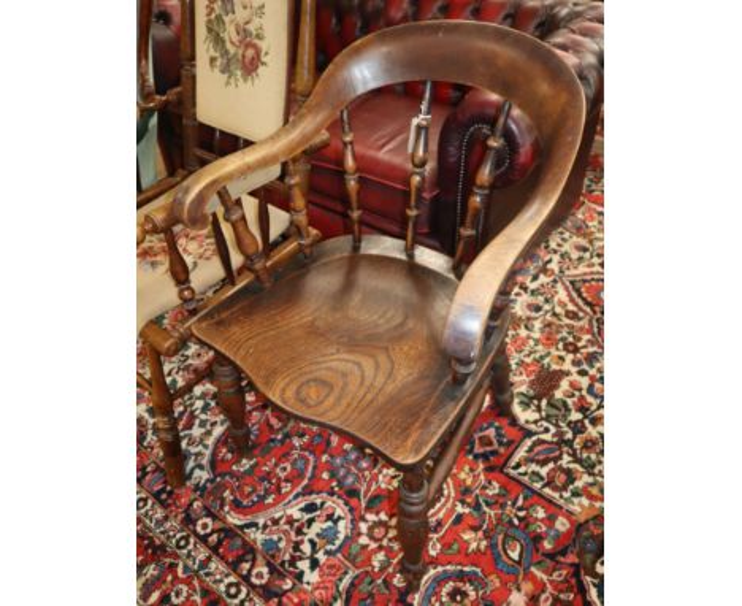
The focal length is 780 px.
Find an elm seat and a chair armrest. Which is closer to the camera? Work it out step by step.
Elm seat: at (352, 345), depth ≈ 120.2 cm
Chair armrest: at (498, 268), depth ≈ 97.2 cm
Comparison: 97.2 < 120.2
Closer to the camera: chair armrest
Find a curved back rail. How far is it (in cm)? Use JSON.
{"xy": [449, 65], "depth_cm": 119.0}
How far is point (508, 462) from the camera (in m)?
1.518
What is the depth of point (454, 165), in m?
1.583
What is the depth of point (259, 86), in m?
1.457
